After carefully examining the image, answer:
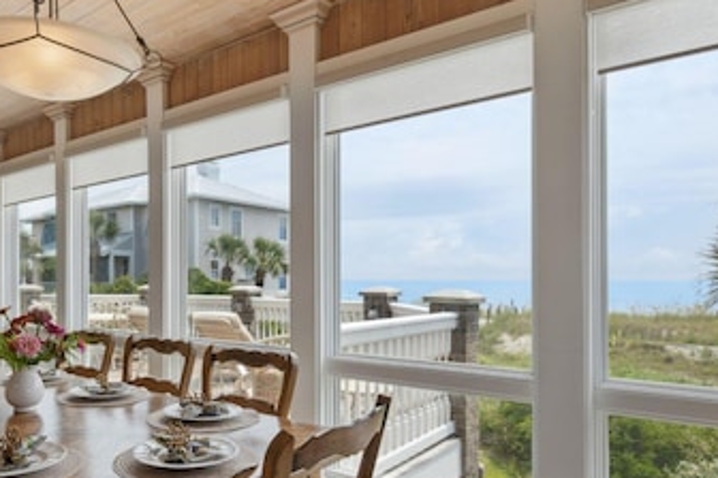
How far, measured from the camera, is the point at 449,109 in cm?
294

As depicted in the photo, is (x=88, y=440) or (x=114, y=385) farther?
(x=114, y=385)

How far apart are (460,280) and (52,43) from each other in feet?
6.62

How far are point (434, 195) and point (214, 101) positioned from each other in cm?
149

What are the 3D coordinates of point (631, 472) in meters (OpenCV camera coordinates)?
(1.04, 0.93, 2.37)

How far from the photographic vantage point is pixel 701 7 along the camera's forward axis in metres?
2.41

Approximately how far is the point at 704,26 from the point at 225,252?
8.48ft

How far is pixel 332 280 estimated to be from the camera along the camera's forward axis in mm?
3127

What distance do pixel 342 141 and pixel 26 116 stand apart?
10.2 ft

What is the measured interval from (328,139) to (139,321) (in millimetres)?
1996

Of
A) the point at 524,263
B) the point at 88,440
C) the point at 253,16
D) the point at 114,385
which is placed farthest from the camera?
the point at 253,16

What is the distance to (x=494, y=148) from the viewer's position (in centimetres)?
287

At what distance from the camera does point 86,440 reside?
60.8 inches

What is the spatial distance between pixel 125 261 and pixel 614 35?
3.41 meters

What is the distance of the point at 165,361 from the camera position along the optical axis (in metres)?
3.75

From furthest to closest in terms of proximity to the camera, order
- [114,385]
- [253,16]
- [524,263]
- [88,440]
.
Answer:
[253,16]
[524,263]
[114,385]
[88,440]

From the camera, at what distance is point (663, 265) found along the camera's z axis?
2.44 metres

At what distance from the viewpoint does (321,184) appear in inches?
124

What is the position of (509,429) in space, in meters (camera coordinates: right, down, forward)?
(0.66, 0.88, 2.65)

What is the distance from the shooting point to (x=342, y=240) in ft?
10.4

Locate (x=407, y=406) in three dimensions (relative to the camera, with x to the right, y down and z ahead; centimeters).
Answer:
(24, 91, 306)

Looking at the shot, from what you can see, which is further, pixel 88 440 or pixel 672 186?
pixel 672 186

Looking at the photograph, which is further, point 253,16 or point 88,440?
point 253,16
